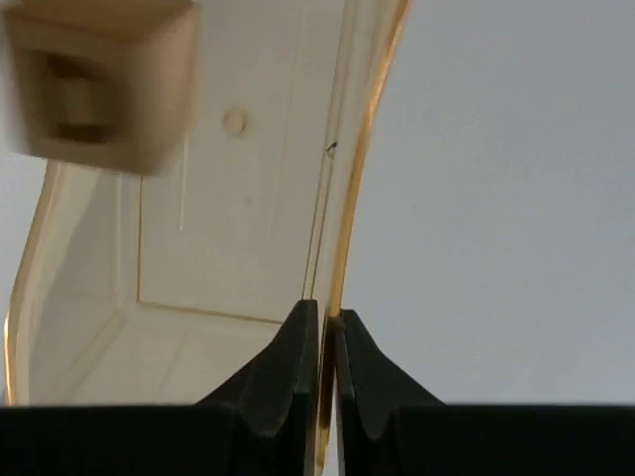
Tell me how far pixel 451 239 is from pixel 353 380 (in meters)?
0.522

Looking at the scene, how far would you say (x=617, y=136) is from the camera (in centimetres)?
54.7

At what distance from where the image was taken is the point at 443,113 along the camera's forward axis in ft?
1.779

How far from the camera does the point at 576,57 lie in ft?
1.746

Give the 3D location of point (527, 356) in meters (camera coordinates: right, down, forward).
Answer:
(0.258, 0.146, 0.631)

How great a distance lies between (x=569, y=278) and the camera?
1.958 ft

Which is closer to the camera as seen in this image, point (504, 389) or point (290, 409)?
point (290, 409)

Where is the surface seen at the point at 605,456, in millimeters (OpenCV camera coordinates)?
(18, 14, 31)

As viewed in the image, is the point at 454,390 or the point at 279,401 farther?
the point at 454,390

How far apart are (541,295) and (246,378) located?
23.15 inches

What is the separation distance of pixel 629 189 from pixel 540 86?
15.4cm

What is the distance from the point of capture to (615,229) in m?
0.576

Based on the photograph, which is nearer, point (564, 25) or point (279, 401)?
point (279, 401)

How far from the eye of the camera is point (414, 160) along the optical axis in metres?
0.557

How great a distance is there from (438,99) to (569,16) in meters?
0.155

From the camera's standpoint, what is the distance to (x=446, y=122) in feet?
1.790

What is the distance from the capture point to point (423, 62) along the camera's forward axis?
1.716 ft
